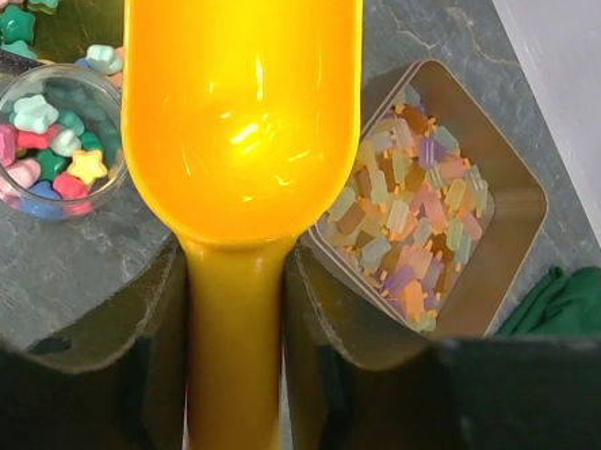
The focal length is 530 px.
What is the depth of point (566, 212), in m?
0.556
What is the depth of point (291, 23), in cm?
13.7
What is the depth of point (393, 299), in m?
0.432
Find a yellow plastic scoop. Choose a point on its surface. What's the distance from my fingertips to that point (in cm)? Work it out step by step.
Where the fingertips would meet: at (237, 244), depth ≈ 14.9 cm
Yellow plastic scoop: at (241, 91), depth ≈ 13.7 cm
Ahead = object depth - fingertip depth = 13.7 - 14.9 = -1.2 cm
Right of the fingertips ≈ 0.1 cm
Down from the fingertips ≈ -4.1 cm
Straight-line distance = sqrt(ahead^2 + right^2 + down^2) = sqrt((-1.2)^2 + 0.1^2 + (-4.1)^2) = 4.3 cm
